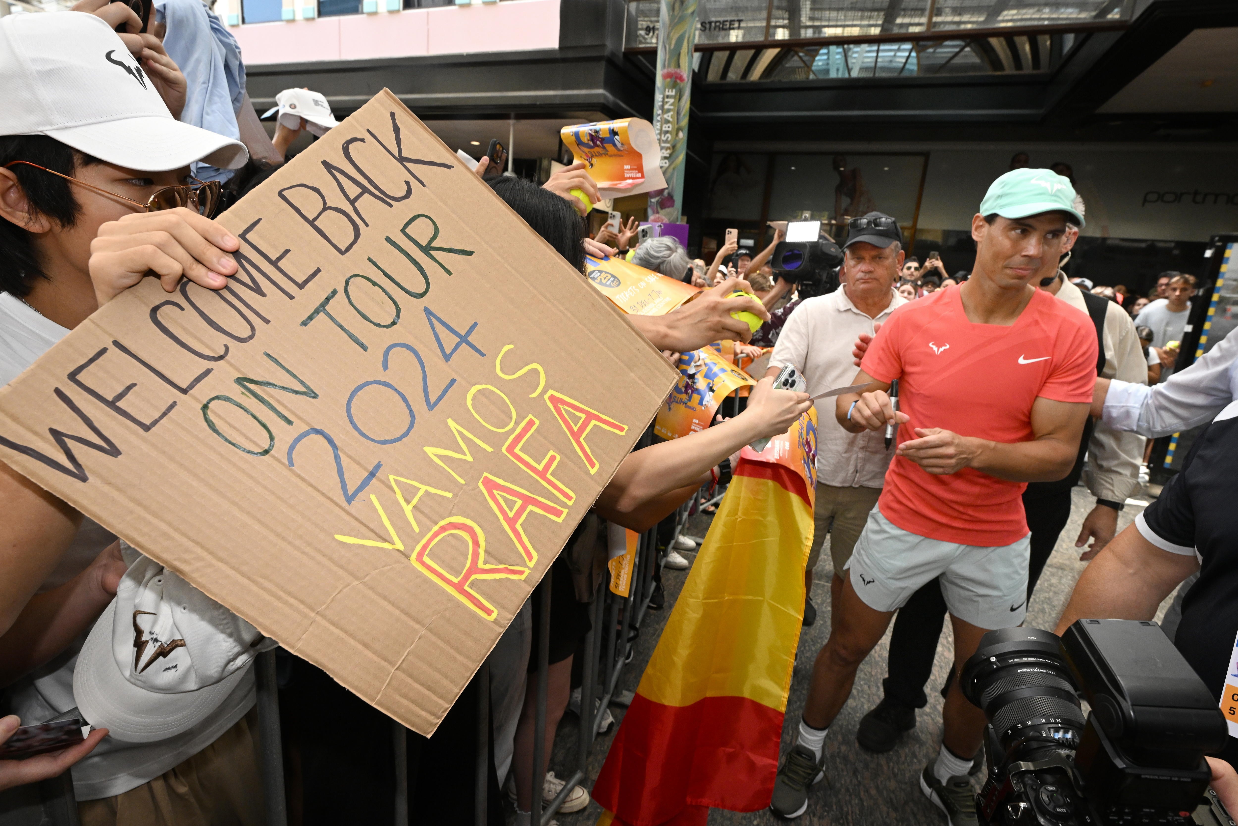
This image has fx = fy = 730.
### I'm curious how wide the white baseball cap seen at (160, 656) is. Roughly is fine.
0.2m

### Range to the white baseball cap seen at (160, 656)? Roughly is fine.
0.8m

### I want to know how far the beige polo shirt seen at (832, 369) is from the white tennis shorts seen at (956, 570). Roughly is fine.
0.7m

